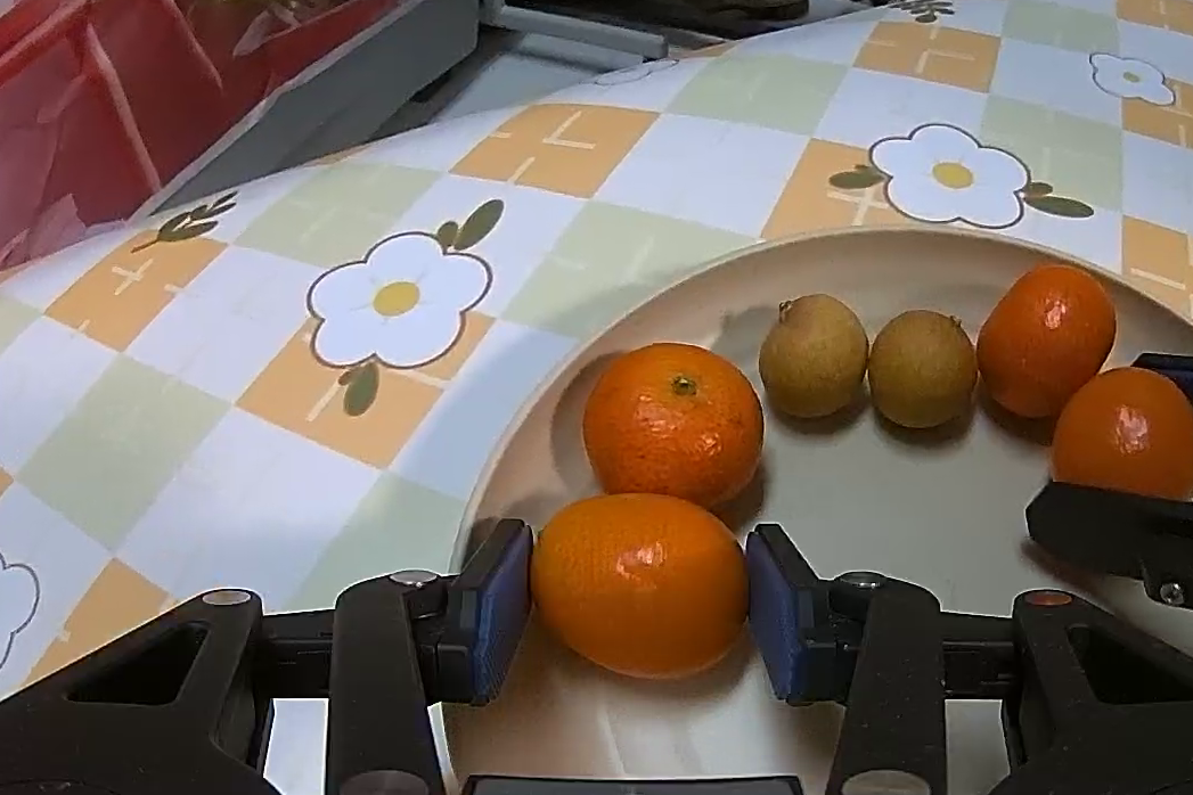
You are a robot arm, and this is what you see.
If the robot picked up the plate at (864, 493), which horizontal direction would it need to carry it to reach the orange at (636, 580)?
Left.
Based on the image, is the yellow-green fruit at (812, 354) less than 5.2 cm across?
Yes.
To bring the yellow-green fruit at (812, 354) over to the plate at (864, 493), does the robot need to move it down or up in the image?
Down.
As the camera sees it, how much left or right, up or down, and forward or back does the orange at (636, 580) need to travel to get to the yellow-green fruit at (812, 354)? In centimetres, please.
Right by 3.9 cm, up by 3.8 cm, forward by 4.4 cm.
